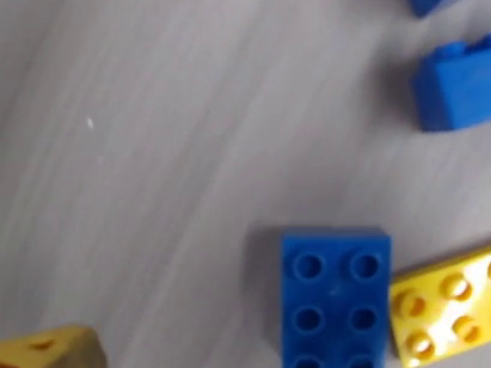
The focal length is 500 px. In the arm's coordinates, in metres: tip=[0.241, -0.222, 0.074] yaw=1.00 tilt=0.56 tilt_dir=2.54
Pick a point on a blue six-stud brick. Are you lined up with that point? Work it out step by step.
Blue six-stud brick: at (335, 305)
Going straight down, the gripper lands at: (315, 302)
Gap right in the image ≈ 0.006 m
Gap up in the image ≈ -0.001 m
Image right, in the arm's axes = (cos(yaw), sin(yaw)) = (cos(1.00), sin(1.00)) = (0.540, 0.841)
Image up, in the arm's axes = (-sin(yaw), cos(yaw)) = (-0.841, 0.540)
Move = gap right * image right + gap up * image up = 0.006 * (0.540, 0.841) + (-0.001) * (-0.841, 0.540) = (0.004, 0.005) m
Target = tip + move = (0.241, -0.222) + (0.004, 0.005) = (0.245, -0.217) m
Distance to move = sqrt(0.004^2 + 0.005^2) = 0.006 m
Lined up (within 0.02 m)? 0.006 < 0.02, so yes
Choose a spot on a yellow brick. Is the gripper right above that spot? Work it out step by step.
Yellow brick: at (479, 296)
Going straight down, the gripper lands at: (315, 302)
Gap right in the image ≈ 0.055 m
Gap up in the image ≈ -0.004 m
Image right, in the arm's axes = (cos(yaw), sin(yaw)) = (cos(1.00), sin(1.00)) = (0.540, 0.841)
Image up, in the arm's axes = (-sin(yaw), cos(yaw)) = (-0.841, 0.540)
Move = gap right * image right + gap up * image up = 0.055 * (0.540, 0.841) + (-0.004) * (-0.841, 0.540) = (0.033, 0.044) m
Target = tip + move = (0.241, -0.222) + (0.033, 0.044) = (0.274, -0.178) m
Distance to move = sqrt(0.033^2 + 0.044^2) = 0.055 m
Lined up (within 0.02 m)? 0.055 >= 0.02, so no
